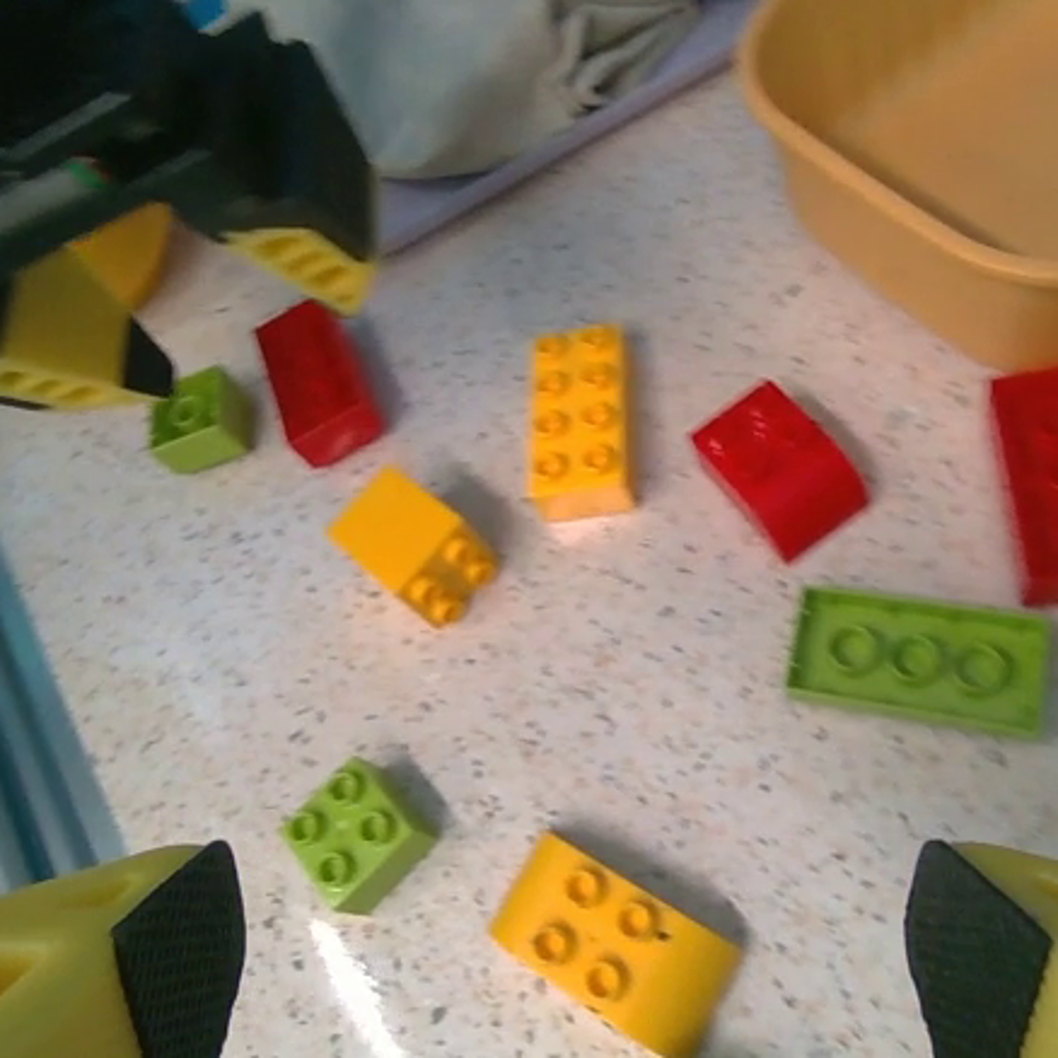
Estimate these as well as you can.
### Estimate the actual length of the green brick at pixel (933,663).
6.3 centimeters

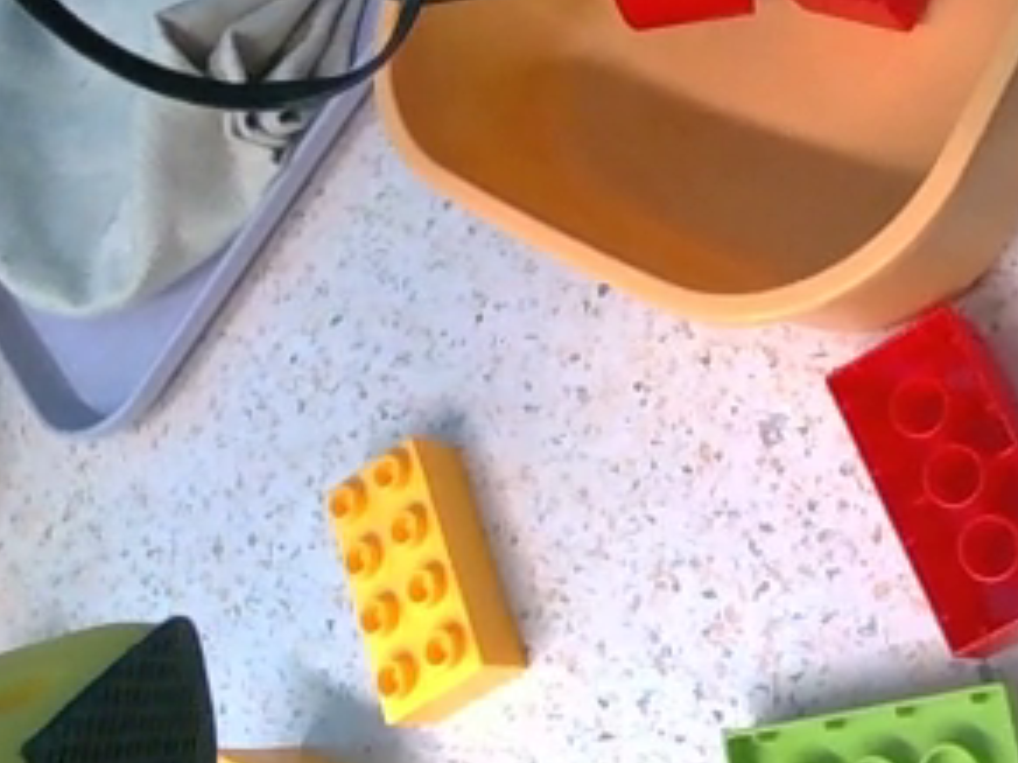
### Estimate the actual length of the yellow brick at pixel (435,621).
6.5 centimeters

